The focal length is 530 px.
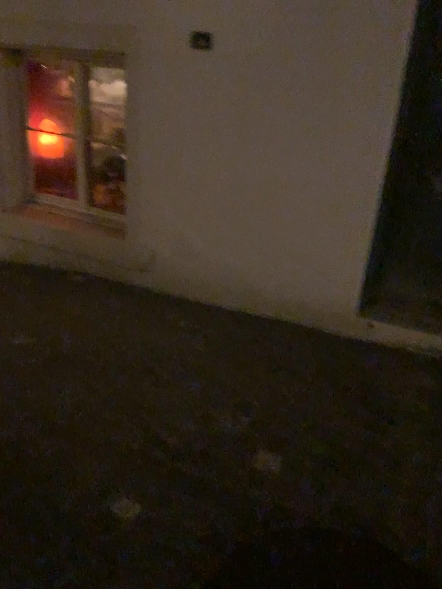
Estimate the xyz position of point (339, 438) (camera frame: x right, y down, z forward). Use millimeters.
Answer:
(454, 555, 2036)

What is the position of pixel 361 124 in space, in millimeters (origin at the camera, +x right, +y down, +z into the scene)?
(640, -776, 2404)

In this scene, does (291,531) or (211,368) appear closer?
(291,531)

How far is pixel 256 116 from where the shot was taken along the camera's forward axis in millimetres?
2601

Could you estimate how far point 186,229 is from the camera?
9.85 feet

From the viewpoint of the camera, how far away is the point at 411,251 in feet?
9.01

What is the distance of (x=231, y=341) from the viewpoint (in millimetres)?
2671

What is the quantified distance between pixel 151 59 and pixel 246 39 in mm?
541

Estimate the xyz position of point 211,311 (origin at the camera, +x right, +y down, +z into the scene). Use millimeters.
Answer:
(-53, 95, 2971)

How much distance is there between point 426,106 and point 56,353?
6.89 ft

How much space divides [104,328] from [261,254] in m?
0.92

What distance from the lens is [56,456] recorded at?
6.18ft

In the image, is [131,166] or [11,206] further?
[11,206]

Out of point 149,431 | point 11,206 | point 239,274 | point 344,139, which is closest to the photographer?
point 149,431

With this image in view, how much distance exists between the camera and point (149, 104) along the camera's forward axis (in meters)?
2.84

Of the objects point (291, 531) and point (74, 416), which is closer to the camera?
point (291, 531)

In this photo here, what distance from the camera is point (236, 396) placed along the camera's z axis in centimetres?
226

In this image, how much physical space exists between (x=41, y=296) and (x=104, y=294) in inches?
14.1

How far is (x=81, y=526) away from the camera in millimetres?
1588

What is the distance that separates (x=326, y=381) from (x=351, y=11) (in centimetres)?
161

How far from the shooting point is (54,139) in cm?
372

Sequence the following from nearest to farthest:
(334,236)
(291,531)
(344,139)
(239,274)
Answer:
(291,531) → (344,139) → (334,236) → (239,274)

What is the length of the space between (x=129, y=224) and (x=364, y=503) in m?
2.07
